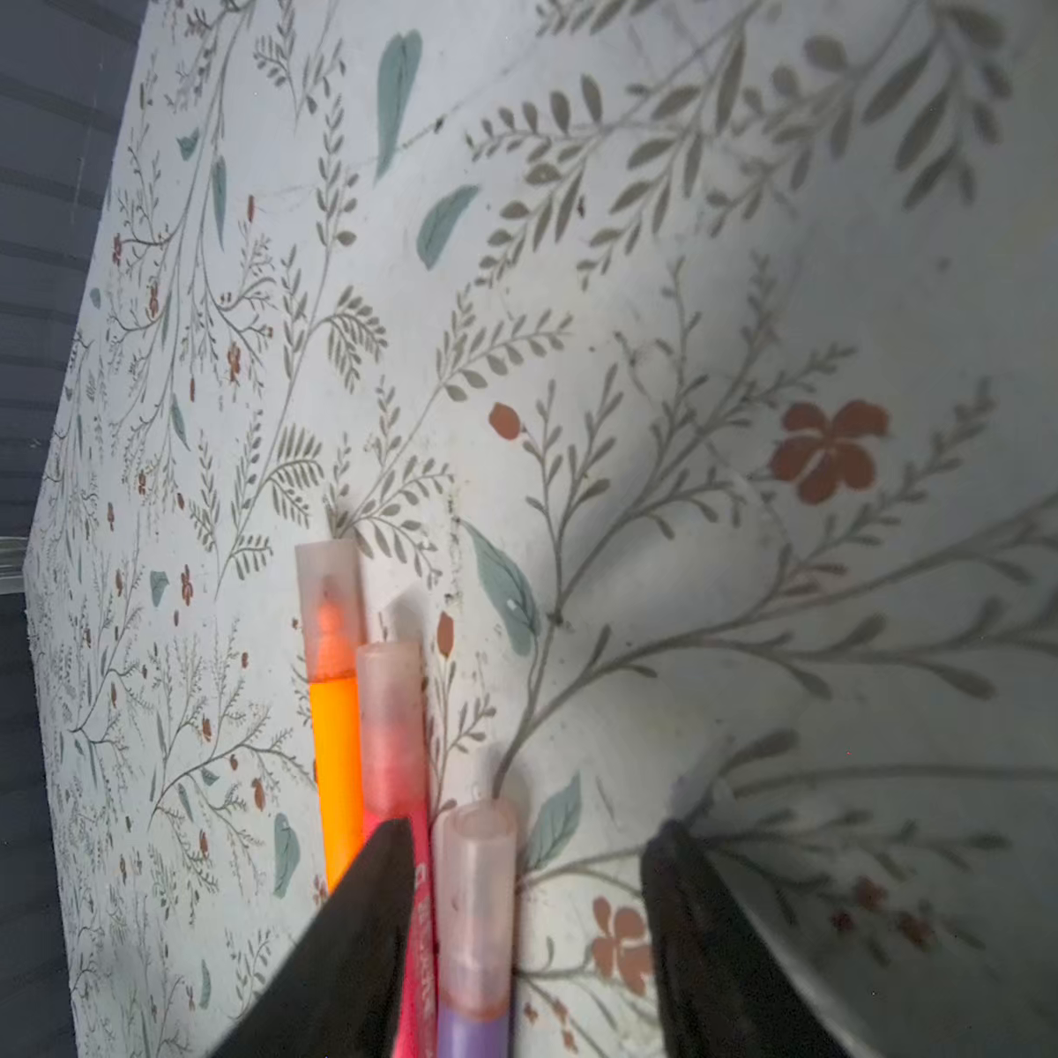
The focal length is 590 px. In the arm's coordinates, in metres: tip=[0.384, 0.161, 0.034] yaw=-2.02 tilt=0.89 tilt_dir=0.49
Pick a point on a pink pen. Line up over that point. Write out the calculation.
Pink pen: pixel (389, 663)
Where the gripper would land: (608, 808)
Gap right in the picture ≈ -0.057 m
Gap up in the picture ≈ 0.018 m
Picture right, in the arm's axes = (cos(yaw), sin(yaw)) = (cos(-2.02), sin(-2.02)) = (-0.434, -0.901)
Picture up, in the arm's axes = (-sin(yaw), cos(yaw)) = (0.901, -0.434)
Move = gap right * picture right + gap up * picture up = -0.057 * (-0.434, -0.901) + 0.018 * (0.901, -0.434) = (0.041, 0.044) m
New position = tip + move = (0.384, 0.161) + (0.041, 0.044) = (0.425, 0.205) m
Distance to move = sqrt(0.041^2 + 0.044^2) = 0.060 m
Lined up before moving (within 0.02 m)? 0.060 >= 0.02, so no
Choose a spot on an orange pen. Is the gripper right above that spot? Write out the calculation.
Orange pen: pixel (330, 597)
Where the gripper would land: (608, 808)
Gap right in the picture ≈ -0.085 m
Gap up in the picture ≈ 0.031 m
Picture right, in the arm's axes = (cos(yaw), sin(yaw)) = (cos(-2.02), sin(-2.02)) = (-0.434, -0.901)
Picture up, in the arm's axes = (-sin(yaw), cos(yaw)) = (0.901, -0.434)
Move = gap right * picture right + gap up * picture up = -0.085 * (-0.434, -0.901) + 0.031 * (0.901, -0.434) = (0.065, 0.063) m
New position = tip + move = (0.384, 0.161) + (0.065, 0.063) = (0.449, 0.224) m
Distance to move = sqrt(0.065^2 + 0.063^2) = 0.091 m
Lined up (within 0.02 m)? 0.091 >= 0.02, so no
